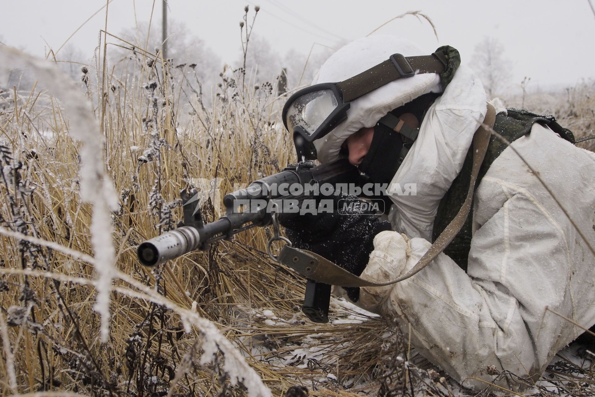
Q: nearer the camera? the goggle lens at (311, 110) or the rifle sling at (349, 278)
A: The rifle sling is in front.
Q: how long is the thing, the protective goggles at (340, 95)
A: It's 344 millimeters long.
